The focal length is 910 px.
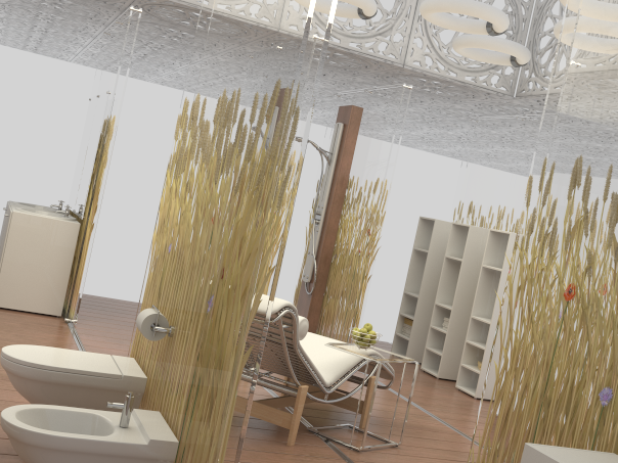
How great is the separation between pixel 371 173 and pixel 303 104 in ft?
18.3

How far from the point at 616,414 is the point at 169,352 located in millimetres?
1775

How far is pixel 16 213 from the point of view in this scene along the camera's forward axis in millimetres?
7365

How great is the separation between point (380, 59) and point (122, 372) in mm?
5116

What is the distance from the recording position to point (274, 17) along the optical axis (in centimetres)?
323

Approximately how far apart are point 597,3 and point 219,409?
84.6 inches

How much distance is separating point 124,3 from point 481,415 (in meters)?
5.91

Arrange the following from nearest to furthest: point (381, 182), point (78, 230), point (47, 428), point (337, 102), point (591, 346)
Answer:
point (591, 346) → point (47, 428) → point (78, 230) → point (381, 182) → point (337, 102)

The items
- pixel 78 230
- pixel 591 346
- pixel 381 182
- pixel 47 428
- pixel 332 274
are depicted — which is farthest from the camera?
pixel 332 274

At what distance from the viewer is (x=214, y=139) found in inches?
147

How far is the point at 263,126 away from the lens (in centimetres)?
310

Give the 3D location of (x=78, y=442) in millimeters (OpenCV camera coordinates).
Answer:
(-805, 736, 3202)

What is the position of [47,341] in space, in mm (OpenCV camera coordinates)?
(-1854, 784, 6512)

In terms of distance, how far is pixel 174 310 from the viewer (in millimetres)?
3822

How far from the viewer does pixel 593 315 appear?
322cm

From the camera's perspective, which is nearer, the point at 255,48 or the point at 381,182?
the point at 255,48

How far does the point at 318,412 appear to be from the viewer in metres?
6.04

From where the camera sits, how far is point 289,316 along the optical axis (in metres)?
4.91

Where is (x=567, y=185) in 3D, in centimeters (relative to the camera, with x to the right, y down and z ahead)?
(101, -18, 352)

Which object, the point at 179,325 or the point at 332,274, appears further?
the point at 332,274

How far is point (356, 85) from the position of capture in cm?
1026

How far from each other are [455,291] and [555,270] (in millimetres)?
4971

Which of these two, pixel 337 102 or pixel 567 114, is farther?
pixel 337 102
